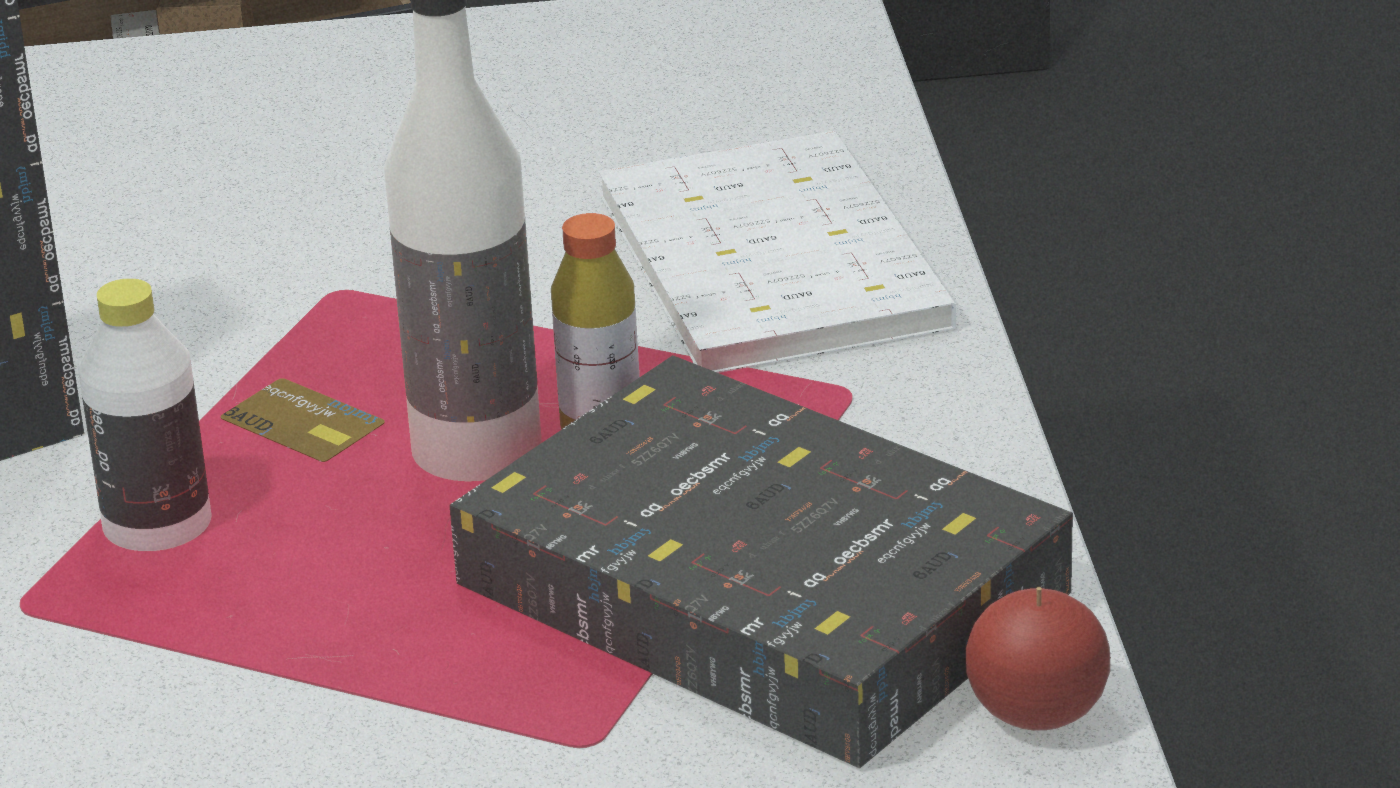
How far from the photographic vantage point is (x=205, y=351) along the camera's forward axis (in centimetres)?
218.8

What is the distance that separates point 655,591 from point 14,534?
40.3 centimetres

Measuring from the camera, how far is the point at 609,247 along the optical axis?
2.025 meters

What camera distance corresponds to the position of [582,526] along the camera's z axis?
6.270ft

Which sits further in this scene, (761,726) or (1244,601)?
(1244,601)

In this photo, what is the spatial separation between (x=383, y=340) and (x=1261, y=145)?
1753mm

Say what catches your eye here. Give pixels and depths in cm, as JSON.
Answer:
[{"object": "card", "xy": [302, 419], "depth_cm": 211.2}, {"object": "box", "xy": [758, 554], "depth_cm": 188.2}]

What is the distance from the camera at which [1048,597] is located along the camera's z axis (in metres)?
1.819

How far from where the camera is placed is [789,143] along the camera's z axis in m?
2.343

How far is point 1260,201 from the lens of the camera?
11.940 feet

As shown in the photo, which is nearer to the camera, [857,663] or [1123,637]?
[857,663]

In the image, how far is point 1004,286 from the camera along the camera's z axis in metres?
3.515

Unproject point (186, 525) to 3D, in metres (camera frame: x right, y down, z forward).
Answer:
(-0.288, 0.074, 2.003)

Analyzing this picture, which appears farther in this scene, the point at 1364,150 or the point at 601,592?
the point at 1364,150

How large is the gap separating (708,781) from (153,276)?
63.7cm

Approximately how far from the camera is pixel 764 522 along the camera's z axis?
190.8 cm

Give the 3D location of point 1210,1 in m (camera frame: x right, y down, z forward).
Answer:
(0.576, -0.443, 4.033)

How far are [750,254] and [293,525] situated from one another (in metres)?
0.367
